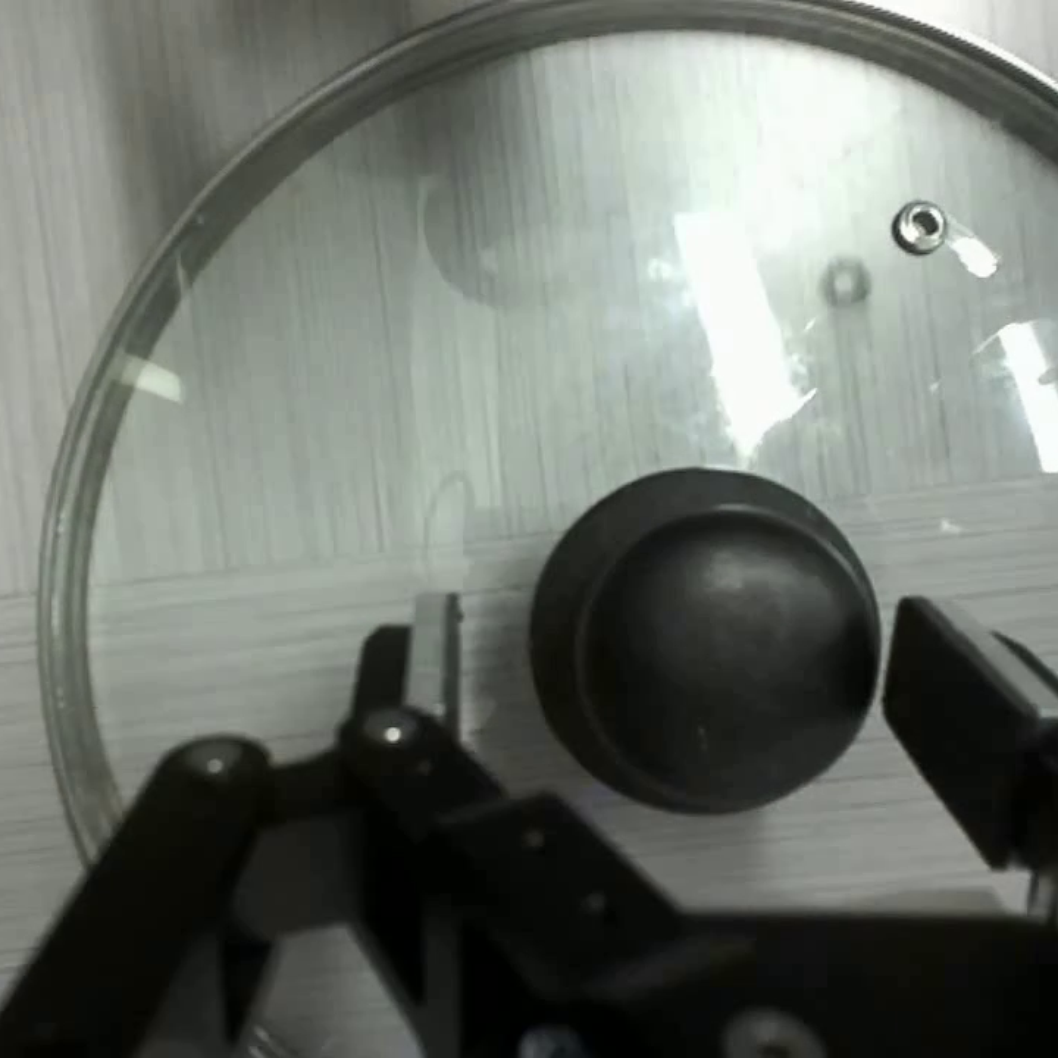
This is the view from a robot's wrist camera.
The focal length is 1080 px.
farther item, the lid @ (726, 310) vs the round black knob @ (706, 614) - The lid.
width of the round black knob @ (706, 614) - 5.5 centimeters.
